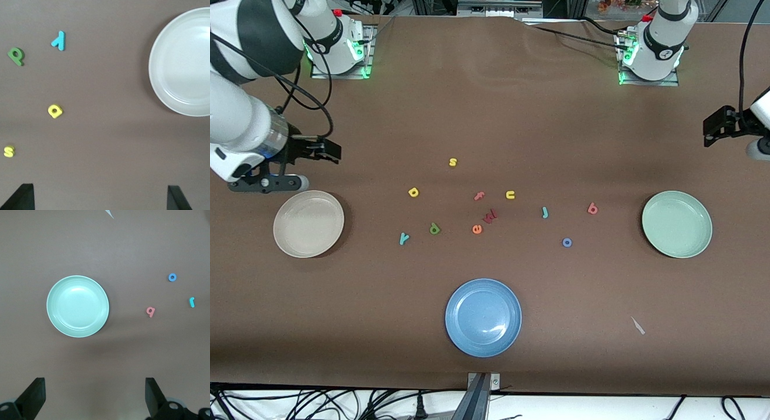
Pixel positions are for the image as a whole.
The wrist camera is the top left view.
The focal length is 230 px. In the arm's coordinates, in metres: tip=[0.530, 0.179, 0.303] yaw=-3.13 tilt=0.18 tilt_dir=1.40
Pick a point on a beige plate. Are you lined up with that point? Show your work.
Beige plate: pixel (204, 61)
Going straight down, the gripper lands at: (115, 92)
Offset right in the image: about 0.172 m
Offset up in the image: about 0.061 m
Image right, in the arm's axes = (cos(yaw), sin(yaw)) = (cos(-3.13), sin(-3.13)) = (-1.000, -0.012)
Image up, in the arm's axes = (-sin(yaw), cos(yaw)) = (0.012, -1.000)
Move = offset right * image right + offset up * image up = 0.172 * (-1.000, -0.012) + 0.061 * (0.012, -1.000) = (-0.171, -0.063) m
New position = tip + move = (0.530, 0.179) + (-0.171, -0.063) = (0.359, 0.116) m
Distance to move = sqrt((-0.171)^2 + (-0.063)^2) = 0.182 m
Lined up (within 0.02 m)? 0.182 >= 0.02, so no
